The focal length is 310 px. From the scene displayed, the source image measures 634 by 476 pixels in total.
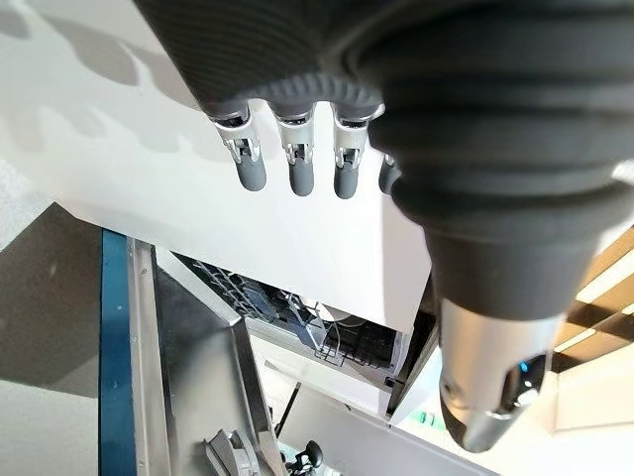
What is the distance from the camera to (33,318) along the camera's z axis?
2.152 feet

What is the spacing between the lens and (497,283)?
0.06 m

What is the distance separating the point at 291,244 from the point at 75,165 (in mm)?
303

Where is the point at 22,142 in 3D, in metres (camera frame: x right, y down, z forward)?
(-0.393, -0.147, 0.405)

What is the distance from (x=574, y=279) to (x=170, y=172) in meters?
0.34

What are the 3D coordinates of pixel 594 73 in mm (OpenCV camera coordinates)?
(37, -24, 42)

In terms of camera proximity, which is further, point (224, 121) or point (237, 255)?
point (237, 255)

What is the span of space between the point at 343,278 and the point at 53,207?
655 millimetres

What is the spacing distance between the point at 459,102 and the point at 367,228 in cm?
20.7

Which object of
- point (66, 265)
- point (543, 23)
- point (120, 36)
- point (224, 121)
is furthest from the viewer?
point (66, 265)

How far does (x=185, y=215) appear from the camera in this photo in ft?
1.26

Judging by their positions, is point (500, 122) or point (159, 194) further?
point (159, 194)

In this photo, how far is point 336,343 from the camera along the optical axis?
0.86 meters

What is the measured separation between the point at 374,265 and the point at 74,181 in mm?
441

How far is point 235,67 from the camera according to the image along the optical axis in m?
0.08

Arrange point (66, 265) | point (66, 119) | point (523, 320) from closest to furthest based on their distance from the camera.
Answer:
1. point (523, 320)
2. point (66, 119)
3. point (66, 265)

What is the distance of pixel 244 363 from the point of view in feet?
2.87

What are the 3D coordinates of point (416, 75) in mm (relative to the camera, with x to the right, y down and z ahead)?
(15, -29, 51)

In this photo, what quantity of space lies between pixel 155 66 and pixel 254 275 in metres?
0.29

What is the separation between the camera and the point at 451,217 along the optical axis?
59 millimetres

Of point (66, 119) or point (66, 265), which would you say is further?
point (66, 265)

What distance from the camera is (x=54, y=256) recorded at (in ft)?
2.17

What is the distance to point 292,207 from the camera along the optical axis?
27.8 centimetres
